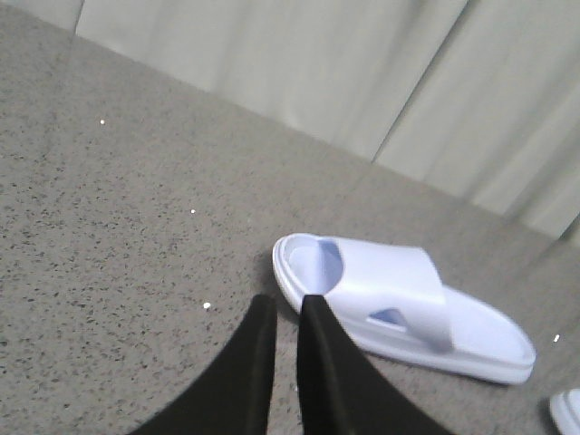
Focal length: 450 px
Prompt: Report the depth difference of the point at (420,176) with respect to the point at (299,78). Use m.
Response: Approximately 0.097 meters

Prompt: From the camera, how far is the point at (379,217), in m?
Response: Approximately 0.529 meters

Prompt: I'm checking: the point at (374,155) further than 1.5 meters from the camera? True or false?
Response: False

Prompt: What distance separates the point at (556,85) from the camera, in m?
Response: Approximately 0.651 meters

Prompt: Camera distance of the point at (308,34), in m?
Response: Approximately 0.583 meters

Prompt: Roughly how far is the point at (379,217) from the point at (556,85) in the actual scene, in m?
Response: Approximately 0.356 meters

Prompt: Can you tell if the point at (270,286) is more than 0.18 meters away from the camera? True or false?
Response: True

